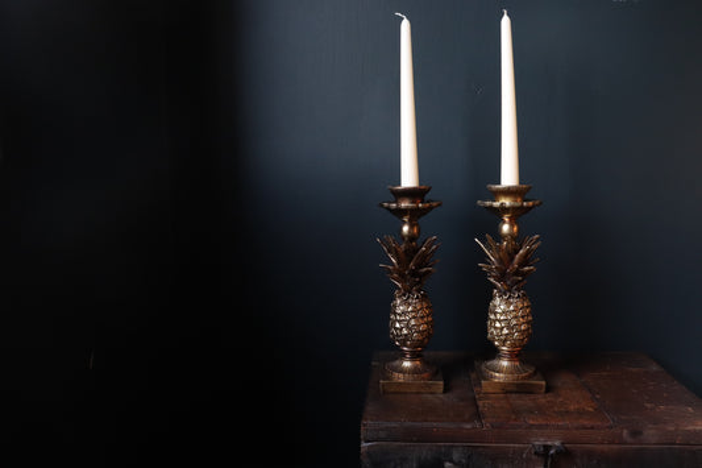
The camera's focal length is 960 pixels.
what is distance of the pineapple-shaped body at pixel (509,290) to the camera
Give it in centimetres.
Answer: 128.1 centimetres
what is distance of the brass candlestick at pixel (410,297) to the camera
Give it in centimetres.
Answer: 129.1 centimetres
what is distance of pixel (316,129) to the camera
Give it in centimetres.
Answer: 151.5 centimetres
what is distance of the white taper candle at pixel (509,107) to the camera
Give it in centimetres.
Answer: 125.9 centimetres
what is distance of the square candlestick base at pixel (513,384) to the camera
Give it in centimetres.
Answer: 127.4 centimetres
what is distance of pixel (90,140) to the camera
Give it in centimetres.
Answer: 128.9 centimetres
